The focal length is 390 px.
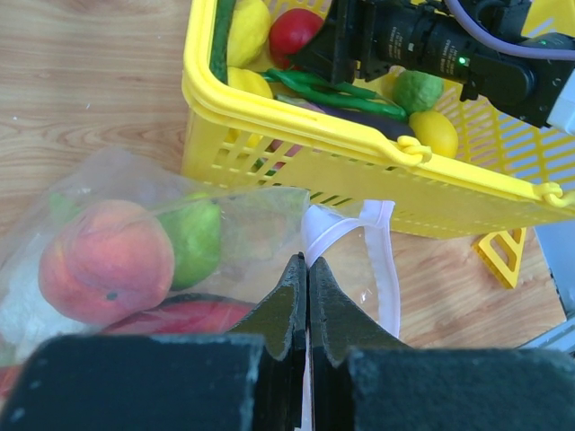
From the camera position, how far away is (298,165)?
29.3 cm

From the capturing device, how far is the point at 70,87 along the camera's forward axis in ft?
1.354

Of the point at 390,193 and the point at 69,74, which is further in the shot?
the point at 69,74

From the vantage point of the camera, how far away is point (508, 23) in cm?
31.5

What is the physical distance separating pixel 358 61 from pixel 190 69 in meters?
0.268

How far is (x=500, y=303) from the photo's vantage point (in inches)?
23.14

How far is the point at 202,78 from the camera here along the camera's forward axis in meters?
0.200

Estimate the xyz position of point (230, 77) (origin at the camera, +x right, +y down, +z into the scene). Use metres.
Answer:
(-0.058, -0.141, 0.402)

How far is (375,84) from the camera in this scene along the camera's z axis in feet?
1.919

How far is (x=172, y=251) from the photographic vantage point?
0.899 ft

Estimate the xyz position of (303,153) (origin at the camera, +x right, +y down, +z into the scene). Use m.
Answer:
(0.011, -0.043, 0.271)

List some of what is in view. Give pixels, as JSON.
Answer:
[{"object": "bag", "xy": [266, 215]}]

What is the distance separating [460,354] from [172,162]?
0.431m

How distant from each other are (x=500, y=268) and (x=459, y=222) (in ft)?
0.781

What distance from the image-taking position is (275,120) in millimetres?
217

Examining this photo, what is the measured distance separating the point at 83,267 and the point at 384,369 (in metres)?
0.247

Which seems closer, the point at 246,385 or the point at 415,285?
the point at 246,385

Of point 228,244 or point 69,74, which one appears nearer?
point 228,244
